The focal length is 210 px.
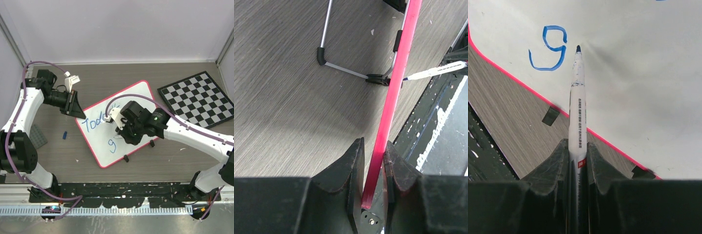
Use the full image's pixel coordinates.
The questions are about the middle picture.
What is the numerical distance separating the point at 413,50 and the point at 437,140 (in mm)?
244

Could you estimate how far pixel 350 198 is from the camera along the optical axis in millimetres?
75

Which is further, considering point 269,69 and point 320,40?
point 320,40

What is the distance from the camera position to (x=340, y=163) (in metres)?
0.099

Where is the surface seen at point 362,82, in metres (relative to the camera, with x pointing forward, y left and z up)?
(0.374, -0.021, 0.062)

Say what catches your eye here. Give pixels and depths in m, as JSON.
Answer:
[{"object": "table", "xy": [240, 72], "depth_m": 0.268}]

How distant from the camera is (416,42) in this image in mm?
446

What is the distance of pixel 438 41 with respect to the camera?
491mm

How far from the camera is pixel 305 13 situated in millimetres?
302

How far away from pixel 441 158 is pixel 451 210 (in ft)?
1.952

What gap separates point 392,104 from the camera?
0.382ft

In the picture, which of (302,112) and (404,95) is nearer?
(302,112)

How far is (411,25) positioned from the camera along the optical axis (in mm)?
112

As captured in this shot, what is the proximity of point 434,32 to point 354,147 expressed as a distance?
458 millimetres

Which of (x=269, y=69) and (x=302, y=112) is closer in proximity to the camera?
(x=269, y=69)

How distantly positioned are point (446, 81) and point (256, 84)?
453 mm

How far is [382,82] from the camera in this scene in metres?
0.390

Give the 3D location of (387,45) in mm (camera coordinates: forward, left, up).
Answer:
(397, -71, 137)
